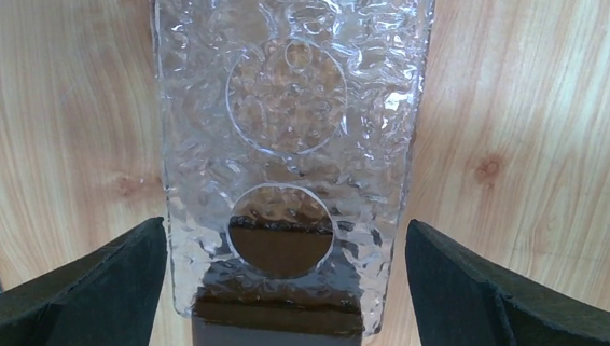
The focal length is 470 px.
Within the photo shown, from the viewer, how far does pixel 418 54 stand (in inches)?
5.15

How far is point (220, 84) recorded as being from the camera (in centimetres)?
13.6

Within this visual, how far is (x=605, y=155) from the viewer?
0.211m

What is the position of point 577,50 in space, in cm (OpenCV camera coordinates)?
(11.2, -5.1, 19.5)

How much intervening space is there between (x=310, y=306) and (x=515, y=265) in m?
0.126

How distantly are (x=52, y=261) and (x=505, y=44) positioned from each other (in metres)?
0.251

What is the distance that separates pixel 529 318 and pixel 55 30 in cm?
21.4

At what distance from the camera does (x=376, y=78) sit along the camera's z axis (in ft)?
0.435

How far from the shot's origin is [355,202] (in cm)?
14.7

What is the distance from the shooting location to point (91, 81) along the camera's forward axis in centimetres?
21.1

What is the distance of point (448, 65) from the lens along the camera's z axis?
20.0 centimetres

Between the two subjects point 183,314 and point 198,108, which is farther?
point 183,314

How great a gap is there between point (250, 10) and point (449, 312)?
0.093 metres

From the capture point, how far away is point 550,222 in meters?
0.225

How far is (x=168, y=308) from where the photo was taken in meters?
0.259

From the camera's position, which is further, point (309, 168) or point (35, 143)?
point (35, 143)

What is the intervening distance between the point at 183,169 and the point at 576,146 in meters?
0.172

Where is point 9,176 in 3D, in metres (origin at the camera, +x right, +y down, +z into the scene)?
(-0.152, 0.002, 0.233)

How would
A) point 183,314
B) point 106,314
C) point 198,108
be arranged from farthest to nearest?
point 183,314 → point 198,108 → point 106,314

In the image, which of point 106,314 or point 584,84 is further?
point 584,84

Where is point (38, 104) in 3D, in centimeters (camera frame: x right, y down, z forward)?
(-12.7, -3.3, 21.7)

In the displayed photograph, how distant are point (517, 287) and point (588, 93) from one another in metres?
0.144

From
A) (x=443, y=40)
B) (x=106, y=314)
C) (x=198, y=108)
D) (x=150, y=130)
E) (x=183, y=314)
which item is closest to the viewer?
(x=106, y=314)
